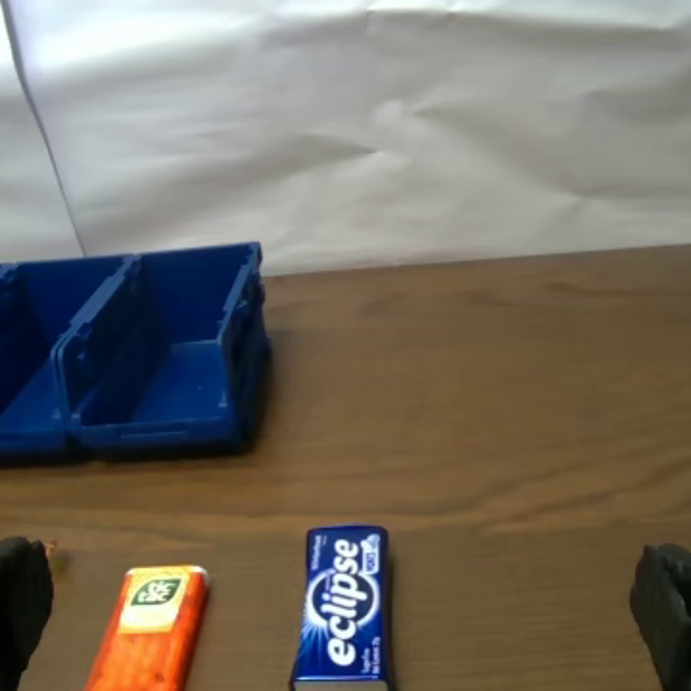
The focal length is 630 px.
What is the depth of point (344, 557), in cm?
28.5
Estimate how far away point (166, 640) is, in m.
0.265
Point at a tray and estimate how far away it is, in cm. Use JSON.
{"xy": [25, 365], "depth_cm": 48.3}
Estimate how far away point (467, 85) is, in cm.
53.0
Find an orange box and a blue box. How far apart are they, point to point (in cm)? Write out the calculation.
Orange box: pixel (152, 619), depth ≈ 27.5 cm
Blue box: pixel (342, 605), depth ≈ 26.4 cm
Gap across the image ≈ 8.4 cm
Depth gap = 27.5 - 26.4 = 1.1 cm
Total distance = √(gap across the image² + depth gap²) = √(8.4² + 1.1²) = 8.5 cm
